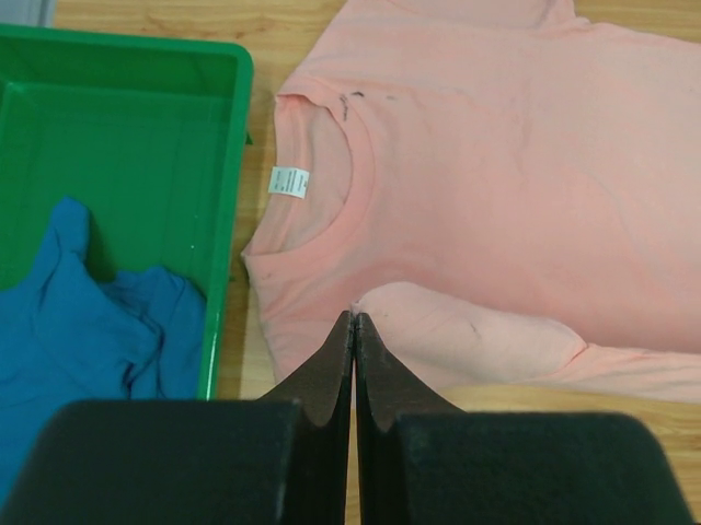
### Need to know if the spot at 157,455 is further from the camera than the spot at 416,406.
No.

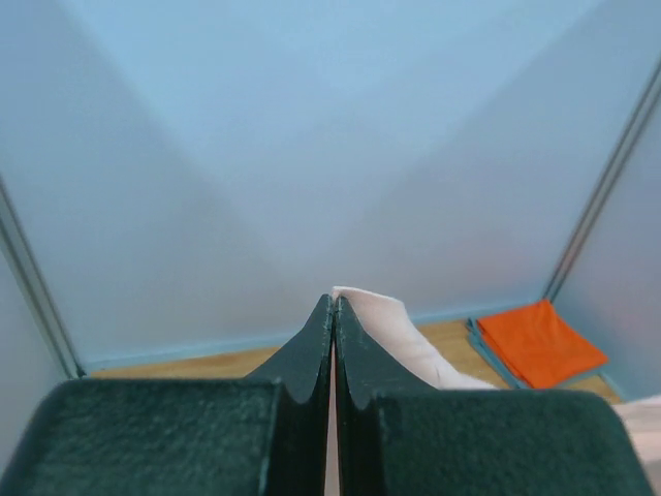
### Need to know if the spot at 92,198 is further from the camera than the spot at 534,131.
No.

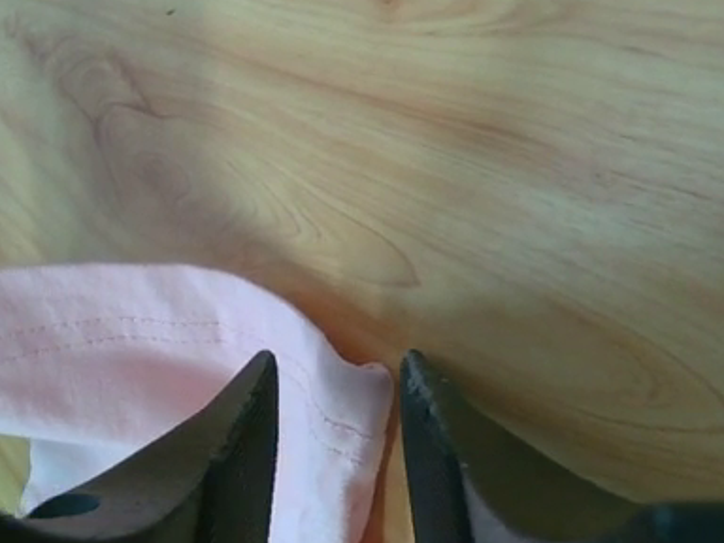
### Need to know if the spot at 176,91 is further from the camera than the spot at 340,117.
Yes.

